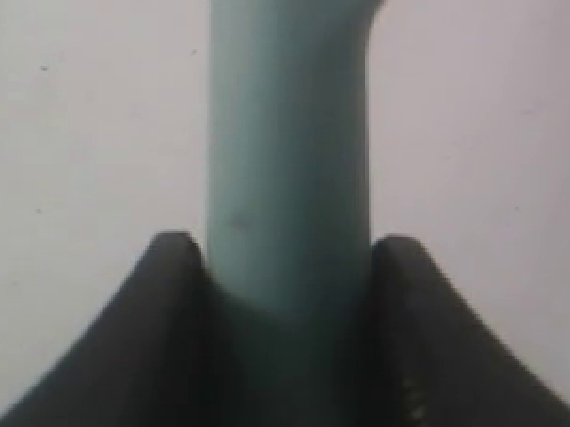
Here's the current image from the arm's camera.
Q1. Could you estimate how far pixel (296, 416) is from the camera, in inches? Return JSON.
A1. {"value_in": 4}

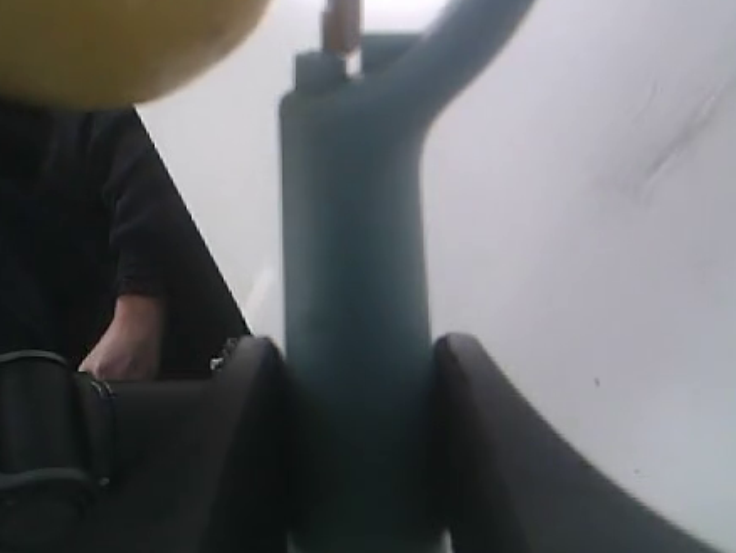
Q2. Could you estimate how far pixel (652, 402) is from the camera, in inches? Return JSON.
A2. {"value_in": 11}

